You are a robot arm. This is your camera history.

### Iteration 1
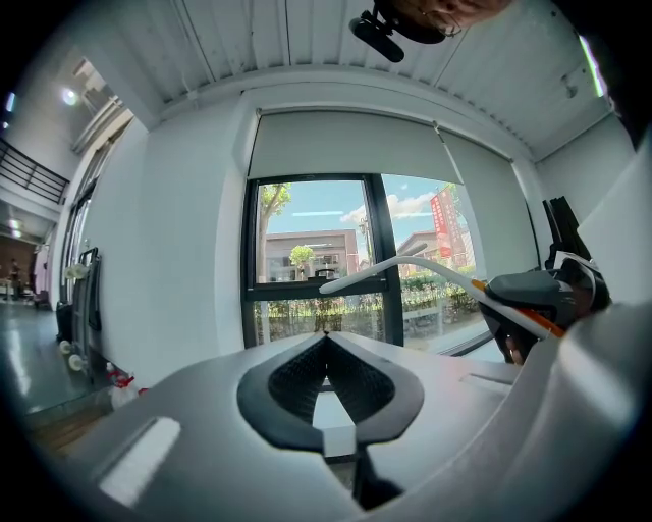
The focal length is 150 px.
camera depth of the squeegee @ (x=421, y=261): 0.17 metres
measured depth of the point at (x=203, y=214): 0.60 metres

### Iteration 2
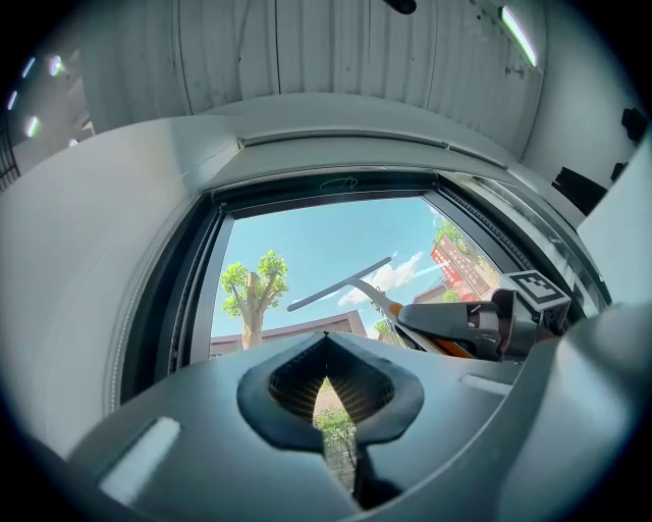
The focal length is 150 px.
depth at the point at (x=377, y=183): 0.45 metres
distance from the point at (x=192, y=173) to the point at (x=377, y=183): 0.54 metres

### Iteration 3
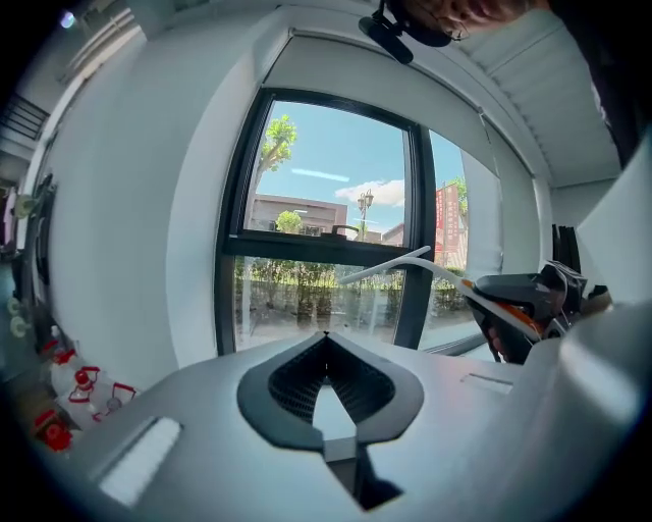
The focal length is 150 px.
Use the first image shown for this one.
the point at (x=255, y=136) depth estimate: 0.95 metres
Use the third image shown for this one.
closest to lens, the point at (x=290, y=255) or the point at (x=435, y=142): The point at (x=290, y=255)
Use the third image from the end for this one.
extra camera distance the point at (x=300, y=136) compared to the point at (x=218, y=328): 0.41 metres
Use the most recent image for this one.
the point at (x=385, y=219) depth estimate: 0.69 metres
